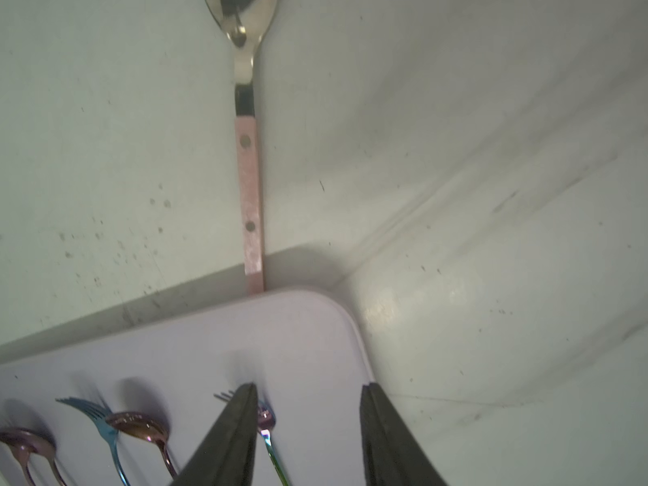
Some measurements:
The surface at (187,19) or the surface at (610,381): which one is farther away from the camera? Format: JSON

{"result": "surface at (610,381)"}

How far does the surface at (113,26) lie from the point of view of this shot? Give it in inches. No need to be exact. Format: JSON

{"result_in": 6}

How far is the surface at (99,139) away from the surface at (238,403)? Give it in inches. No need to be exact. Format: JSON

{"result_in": 7}

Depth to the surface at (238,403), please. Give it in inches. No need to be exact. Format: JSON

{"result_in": 3}

